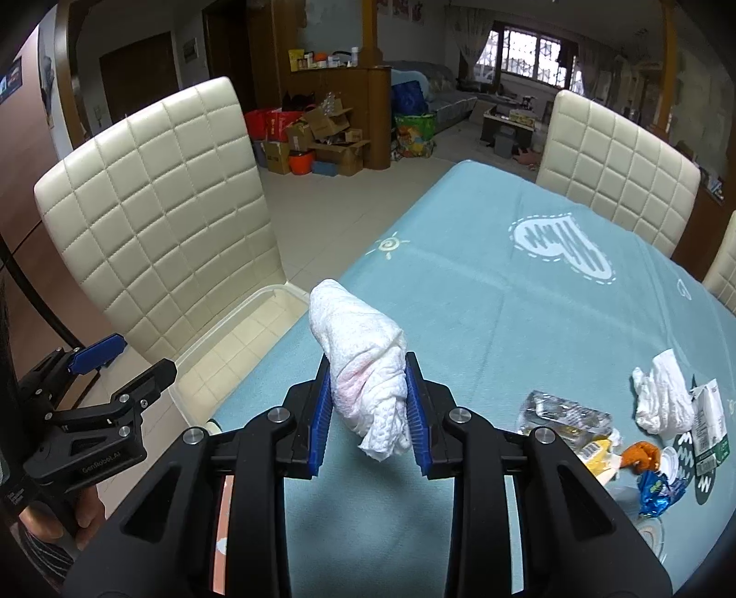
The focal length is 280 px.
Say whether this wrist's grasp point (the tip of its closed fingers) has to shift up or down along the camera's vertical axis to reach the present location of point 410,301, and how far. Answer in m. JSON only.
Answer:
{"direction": "up", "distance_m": 0.032}

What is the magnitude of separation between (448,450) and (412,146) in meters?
2.590

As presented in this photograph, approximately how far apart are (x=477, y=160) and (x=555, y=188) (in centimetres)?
227.9

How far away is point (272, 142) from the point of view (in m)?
2.023

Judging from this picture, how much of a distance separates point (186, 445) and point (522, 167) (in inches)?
121.73

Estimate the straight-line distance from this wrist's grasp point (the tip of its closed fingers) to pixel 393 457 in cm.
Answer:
7.8

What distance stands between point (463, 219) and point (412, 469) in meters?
0.289

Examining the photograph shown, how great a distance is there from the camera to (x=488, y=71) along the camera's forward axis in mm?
3750

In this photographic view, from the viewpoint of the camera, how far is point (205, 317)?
20.70 inches

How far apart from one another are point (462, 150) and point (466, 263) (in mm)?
2827

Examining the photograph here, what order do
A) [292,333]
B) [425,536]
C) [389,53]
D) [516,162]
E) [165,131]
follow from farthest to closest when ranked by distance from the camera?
[389,53] → [516,162] → [165,131] → [292,333] → [425,536]

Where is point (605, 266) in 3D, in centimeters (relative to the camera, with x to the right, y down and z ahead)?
(32.1, -3.9, 28.1)

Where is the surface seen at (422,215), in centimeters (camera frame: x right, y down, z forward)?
(7.0, -9.9, 34.2)

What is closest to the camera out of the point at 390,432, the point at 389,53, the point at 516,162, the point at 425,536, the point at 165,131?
the point at 390,432

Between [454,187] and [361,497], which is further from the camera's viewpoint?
[454,187]

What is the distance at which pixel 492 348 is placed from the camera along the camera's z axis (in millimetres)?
215

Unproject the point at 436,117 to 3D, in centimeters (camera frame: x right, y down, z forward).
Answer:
(75.2, -192.3, 257.9)

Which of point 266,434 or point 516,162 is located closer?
point 266,434

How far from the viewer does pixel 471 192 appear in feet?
1.264

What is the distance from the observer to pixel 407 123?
2.112 m

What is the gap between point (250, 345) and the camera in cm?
53.8

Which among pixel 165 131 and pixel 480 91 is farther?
pixel 480 91

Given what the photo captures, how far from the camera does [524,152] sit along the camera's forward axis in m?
2.408

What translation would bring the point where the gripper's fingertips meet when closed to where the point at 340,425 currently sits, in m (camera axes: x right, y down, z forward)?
(-0.020, 0.052, 0.050)

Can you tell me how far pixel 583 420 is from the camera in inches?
5.51

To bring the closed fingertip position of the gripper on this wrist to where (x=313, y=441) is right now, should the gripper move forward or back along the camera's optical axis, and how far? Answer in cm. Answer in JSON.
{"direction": "back", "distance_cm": 6.1}

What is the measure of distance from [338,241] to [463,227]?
1.254 m
